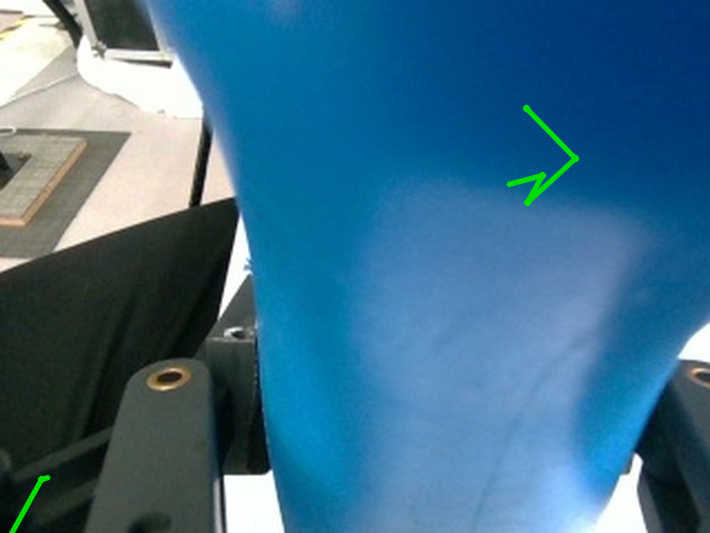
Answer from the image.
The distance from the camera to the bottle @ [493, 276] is 1.8 inches.
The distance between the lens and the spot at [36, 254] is 47.1 inches.
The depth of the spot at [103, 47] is 70.1 inches.
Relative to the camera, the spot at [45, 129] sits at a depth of 63.1 inches.
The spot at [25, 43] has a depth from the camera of 82.4 inches.
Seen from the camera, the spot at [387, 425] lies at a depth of 2.4 inches.
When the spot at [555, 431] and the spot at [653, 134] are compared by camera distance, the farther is the spot at [555, 431].
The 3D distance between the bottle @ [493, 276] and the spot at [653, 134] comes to 0.7 inches.
